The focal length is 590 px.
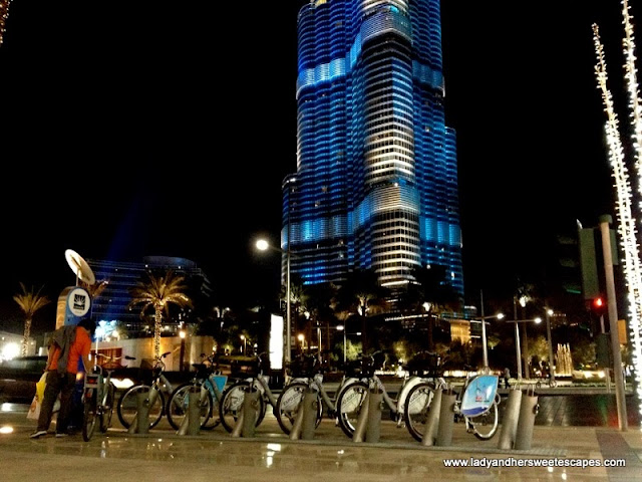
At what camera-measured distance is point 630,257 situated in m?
16.2

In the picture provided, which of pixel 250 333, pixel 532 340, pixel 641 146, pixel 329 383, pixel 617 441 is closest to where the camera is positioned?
pixel 617 441

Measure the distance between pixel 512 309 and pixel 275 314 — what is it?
127 feet

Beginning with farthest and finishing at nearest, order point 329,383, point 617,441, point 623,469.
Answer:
point 329,383 → point 617,441 → point 623,469

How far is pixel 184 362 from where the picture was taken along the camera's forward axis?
48062 millimetres

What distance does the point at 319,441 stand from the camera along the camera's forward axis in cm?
826

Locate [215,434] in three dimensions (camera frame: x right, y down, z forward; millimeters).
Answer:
(-1637, 2987, 9164)

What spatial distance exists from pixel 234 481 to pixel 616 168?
43.3 feet

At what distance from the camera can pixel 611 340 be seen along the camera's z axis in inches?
374

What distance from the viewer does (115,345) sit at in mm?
53812

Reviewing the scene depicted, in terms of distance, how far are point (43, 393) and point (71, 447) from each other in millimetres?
1377

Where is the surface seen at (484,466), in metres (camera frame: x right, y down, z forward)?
(1.76, 2.43, 6.40)

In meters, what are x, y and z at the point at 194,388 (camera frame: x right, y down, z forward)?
(-1.99, 2.31, 9.31)

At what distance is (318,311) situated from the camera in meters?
70.4

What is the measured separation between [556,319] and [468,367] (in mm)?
53408

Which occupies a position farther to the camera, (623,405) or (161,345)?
(161,345)

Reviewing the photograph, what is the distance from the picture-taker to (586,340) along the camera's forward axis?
2116 inches

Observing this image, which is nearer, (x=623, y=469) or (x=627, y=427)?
(x=623, y=469)

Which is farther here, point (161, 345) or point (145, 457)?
point (161, 345)

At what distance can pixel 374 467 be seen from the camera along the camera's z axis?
6340 mm

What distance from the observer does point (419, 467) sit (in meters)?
6.32

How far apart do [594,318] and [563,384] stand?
94.0 ft

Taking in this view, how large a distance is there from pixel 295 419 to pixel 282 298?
6757cm
